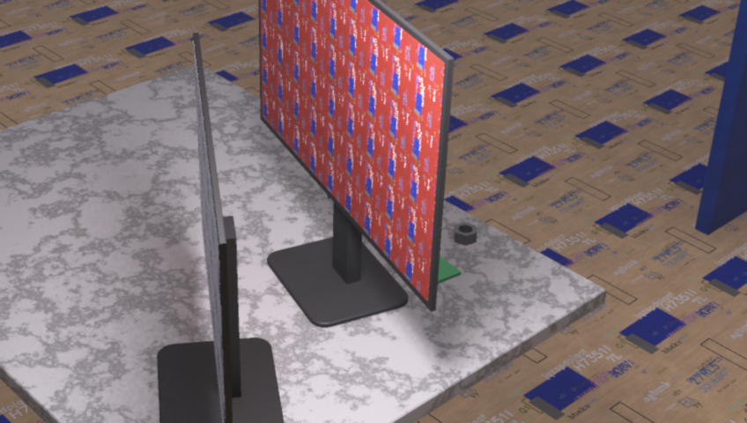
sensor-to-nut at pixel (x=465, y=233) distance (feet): 7.0
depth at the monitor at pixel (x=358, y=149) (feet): 6.0
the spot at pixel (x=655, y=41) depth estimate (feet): 15.3
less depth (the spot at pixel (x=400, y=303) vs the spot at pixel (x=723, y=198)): spot at pixel (x=400, y=303)
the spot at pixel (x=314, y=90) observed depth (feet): 6.4
